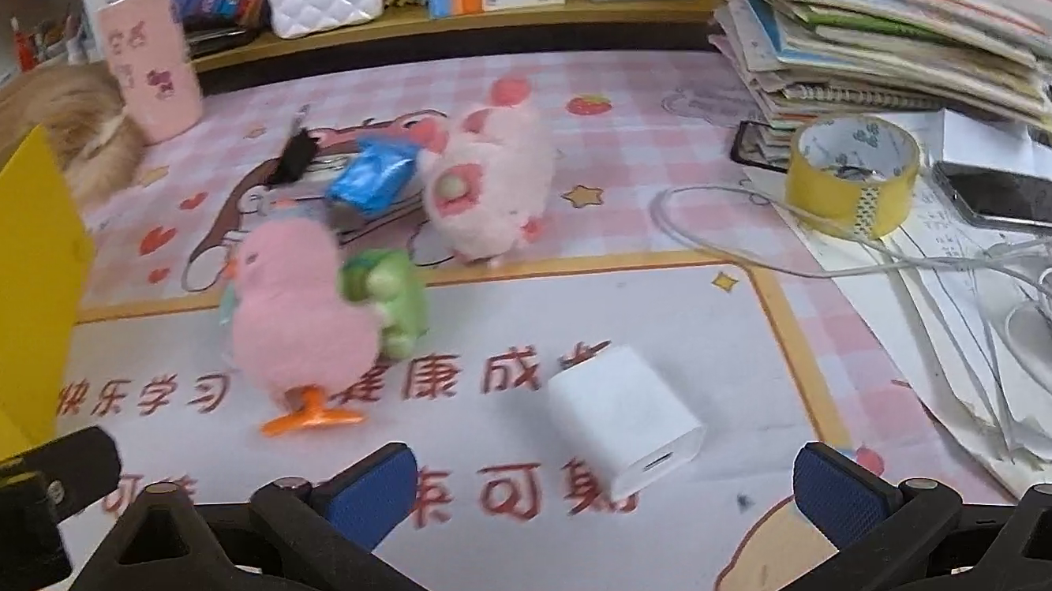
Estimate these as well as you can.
After img = np.fliplr(img), which side of the white charger located at (612, 408) is the plush chick located at (301, 340) on, right or left?
1) right
2) left
1) right
Would sliding the plush chick located at (301, 340) a little leftward in the image bring it nearer to the white charger located at (612, 408)?
1) no
2) yes
1) no
